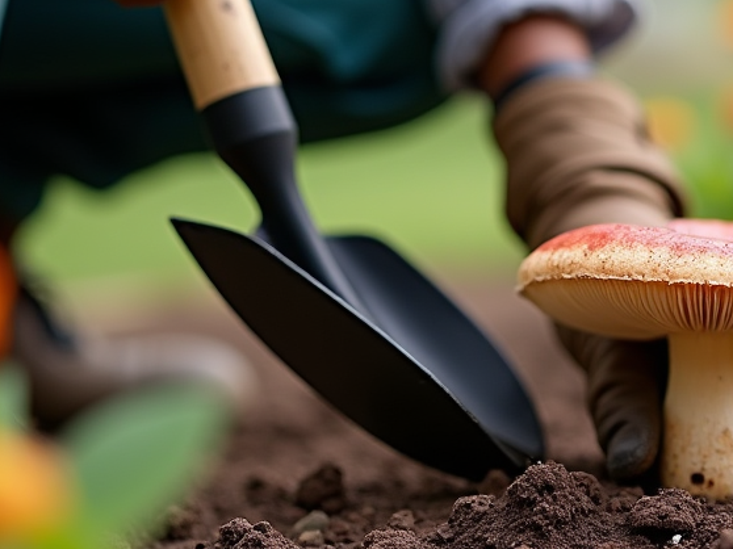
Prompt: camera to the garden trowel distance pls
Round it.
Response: 88 cm

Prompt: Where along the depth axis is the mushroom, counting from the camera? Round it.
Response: 80 cm

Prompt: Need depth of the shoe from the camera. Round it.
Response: 123 cm

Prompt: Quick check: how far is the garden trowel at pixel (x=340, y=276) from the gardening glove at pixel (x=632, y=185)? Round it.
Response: 14 cm

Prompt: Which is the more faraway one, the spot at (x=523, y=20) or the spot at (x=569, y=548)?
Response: the spot at (x=523, y=20)

